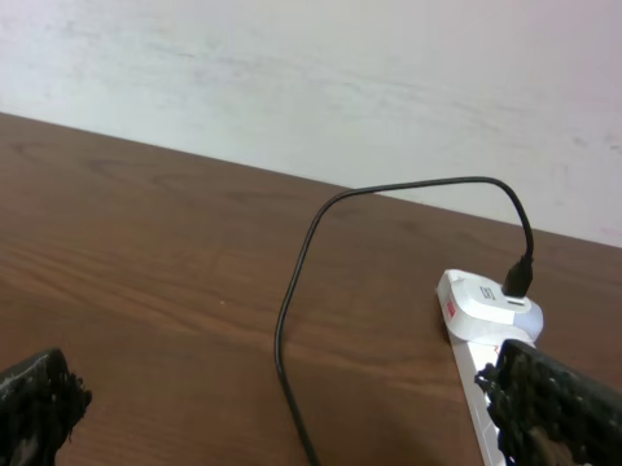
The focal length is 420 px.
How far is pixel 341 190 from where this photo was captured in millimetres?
603

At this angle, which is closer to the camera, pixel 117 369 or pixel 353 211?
pixel 117 369

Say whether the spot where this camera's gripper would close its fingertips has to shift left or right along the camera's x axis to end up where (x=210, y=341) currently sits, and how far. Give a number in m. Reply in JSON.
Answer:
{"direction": "left", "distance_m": 0.068}

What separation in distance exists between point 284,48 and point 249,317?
36.7 centimetres

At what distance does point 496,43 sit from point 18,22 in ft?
2.091

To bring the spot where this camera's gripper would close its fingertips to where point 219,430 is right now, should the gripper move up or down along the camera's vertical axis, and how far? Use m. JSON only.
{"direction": "down", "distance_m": 0.088}

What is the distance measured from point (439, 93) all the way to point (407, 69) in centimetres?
5.3

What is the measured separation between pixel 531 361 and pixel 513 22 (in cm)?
53.7

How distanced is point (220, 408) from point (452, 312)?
7.79 inches

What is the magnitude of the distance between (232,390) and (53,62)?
0.561m

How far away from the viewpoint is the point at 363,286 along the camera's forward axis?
41.6 centimetres

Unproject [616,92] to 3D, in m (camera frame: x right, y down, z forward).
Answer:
(0.365, -0.169, 0.535)

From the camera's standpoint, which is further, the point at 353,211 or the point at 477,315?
the point at 353,211

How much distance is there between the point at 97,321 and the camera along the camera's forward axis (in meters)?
0.308

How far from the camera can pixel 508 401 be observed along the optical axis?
0.087m

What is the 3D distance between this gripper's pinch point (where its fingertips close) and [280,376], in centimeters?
21.8

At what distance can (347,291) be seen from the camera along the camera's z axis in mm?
403

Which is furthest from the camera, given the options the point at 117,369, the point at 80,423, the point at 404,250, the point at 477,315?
the point at 404,250

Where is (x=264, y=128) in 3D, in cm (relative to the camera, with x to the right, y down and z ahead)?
(-6.6, -14.9, 59.6)

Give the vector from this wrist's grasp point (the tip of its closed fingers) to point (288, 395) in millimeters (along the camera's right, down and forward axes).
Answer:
(-7, 77, 193)

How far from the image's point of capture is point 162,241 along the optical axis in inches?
16.33

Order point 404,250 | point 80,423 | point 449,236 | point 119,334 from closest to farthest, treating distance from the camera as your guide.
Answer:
1. point 80,423
2. point 119,334
3. point 404,250
4. point 449,236

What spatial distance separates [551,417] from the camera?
0.238ft

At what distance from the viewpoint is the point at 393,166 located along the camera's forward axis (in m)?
0.607

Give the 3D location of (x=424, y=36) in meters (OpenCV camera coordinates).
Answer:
(0.137, -0.239, 0.522)

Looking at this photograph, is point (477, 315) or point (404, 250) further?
point (404, 250)

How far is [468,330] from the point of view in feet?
1.118
